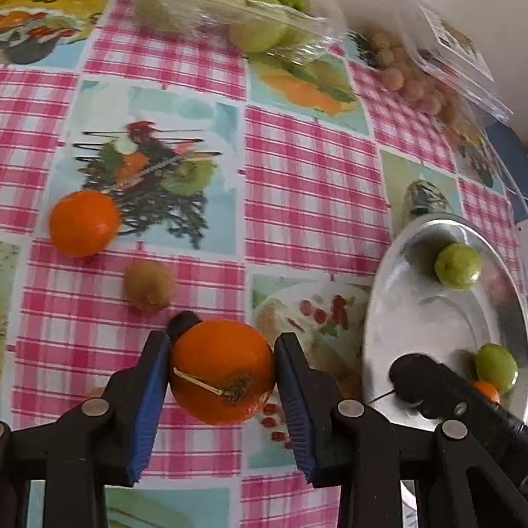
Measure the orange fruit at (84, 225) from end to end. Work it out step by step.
Physical span ≈ 3.2 cm
Opposite edges: (84, 189), (84, 256)
Span in the image = 256 − 189 = 67 px
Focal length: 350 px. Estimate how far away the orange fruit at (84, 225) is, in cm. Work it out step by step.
Distance from the camera = focal length × physical span / span in the image = 350 × 3.2 / 67 = 16.7 cm
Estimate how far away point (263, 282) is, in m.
0.208
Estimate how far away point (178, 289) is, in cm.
19.2
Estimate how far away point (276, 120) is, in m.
0.255
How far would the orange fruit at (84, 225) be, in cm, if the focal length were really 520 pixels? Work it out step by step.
Distance from the camera = focal length × physical span / span in the image = 520 × 3.2 / 67 = 24.8 cm
